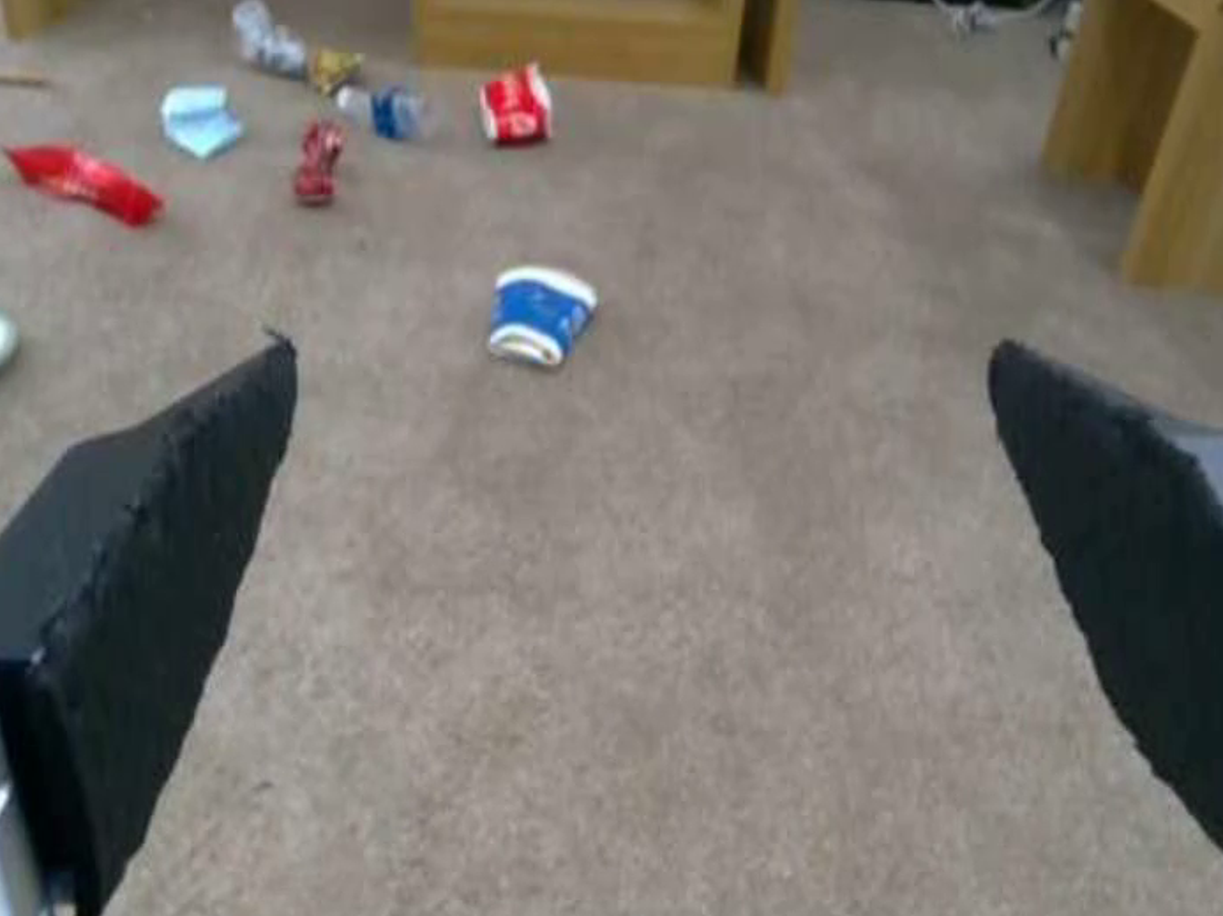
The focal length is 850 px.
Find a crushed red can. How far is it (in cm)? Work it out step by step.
Position in the image: (519, 97)
Edge pixels: (481, 113), (550, 100)
Apparent size = √((550 − 481)² + (113 − 100)²) = 70 px
True size ≈ 10.7 cm
Depth = focal length × true size ÷ apparent size = 850 × 10.7 ÷ 70 = 129.9 cm
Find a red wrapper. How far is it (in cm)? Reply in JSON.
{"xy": [66, 172], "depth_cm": 105.5}
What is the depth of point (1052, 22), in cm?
214.3
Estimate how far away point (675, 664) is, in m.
0.65
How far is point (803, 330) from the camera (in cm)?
99.7
